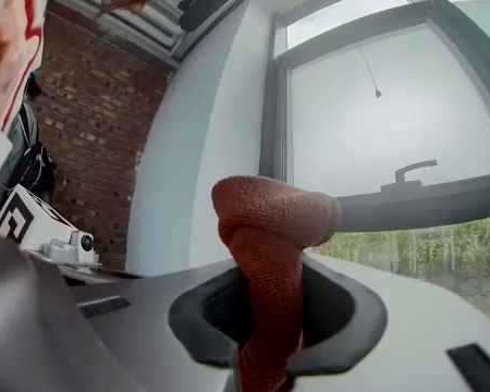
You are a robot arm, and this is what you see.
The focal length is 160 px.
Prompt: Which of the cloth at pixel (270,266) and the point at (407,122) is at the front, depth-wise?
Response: cloth at pixel (270,266)

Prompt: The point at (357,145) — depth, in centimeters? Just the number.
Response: 46.0

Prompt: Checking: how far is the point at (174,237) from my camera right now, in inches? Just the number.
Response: 18.5

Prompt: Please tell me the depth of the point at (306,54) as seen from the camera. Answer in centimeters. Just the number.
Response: 58.5

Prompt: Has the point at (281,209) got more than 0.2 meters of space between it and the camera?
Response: no

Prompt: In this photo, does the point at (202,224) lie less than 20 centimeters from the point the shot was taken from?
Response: no

